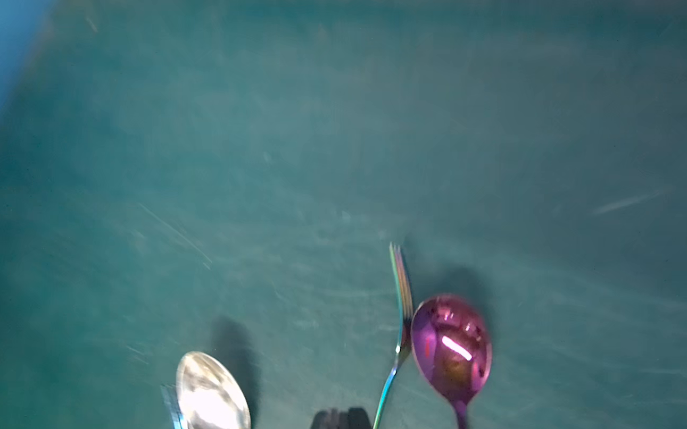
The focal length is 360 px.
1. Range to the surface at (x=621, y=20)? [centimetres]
23.6 cm
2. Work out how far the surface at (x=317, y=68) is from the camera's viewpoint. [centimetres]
29.2 cm
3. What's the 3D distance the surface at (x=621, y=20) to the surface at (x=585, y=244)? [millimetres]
137 mm
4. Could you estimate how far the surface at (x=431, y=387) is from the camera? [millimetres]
189 mm
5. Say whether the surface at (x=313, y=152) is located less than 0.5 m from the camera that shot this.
Yes
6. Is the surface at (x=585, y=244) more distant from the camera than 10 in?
No
